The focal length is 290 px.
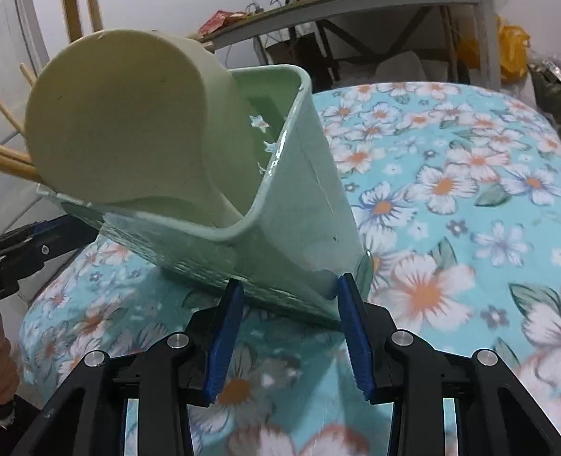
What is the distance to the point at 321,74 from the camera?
165.2 cm

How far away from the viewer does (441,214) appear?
0.657ft

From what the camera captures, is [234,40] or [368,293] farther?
[234,40]

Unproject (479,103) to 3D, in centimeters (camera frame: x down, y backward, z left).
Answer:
(-17.7, -31.9, -28.6)

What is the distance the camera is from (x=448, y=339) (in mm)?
131

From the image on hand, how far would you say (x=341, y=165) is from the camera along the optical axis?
1.006 ft

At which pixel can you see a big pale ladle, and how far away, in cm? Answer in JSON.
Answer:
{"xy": [129, 124], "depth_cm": 7.2}

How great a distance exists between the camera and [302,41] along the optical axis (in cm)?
148.3

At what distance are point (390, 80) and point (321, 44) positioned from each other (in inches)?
35.31

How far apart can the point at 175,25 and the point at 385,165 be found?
1.850 meters

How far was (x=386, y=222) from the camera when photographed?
0.218 metres

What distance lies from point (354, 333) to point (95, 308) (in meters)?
0.267

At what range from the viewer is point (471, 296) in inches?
5.64

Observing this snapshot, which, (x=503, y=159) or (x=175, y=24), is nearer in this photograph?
(x=503, y=159)

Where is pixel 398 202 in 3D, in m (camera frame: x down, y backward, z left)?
(-0.021, -0.231, -0.099)

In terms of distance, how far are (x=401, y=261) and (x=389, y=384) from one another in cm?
13.5

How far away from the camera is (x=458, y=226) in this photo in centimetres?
18.6

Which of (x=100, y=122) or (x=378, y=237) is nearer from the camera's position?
(x=100, y=122)
